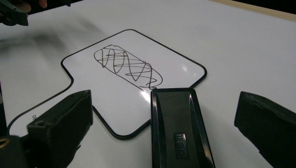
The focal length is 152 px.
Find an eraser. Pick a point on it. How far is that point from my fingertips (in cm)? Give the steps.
Where the fingertips would meet: at (159, 92), depth ≈ 11.2 cm
Eraser: at (179, 129), depth ≈ 13.6 cm
Ahead = object depth − fingertip depth = 13.6 − 11.2 = 2.4 cm
Right of the fingertips ≈ 2.0 cm
Down from the fingertips ≈ 3.4 cm
Distance = √(ahead² + right² + down²) = √(2.4² + 2.0² + 3.4²) = 4.6 cm
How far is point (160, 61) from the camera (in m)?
0.25
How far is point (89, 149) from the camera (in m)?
0.16
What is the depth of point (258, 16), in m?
0.33
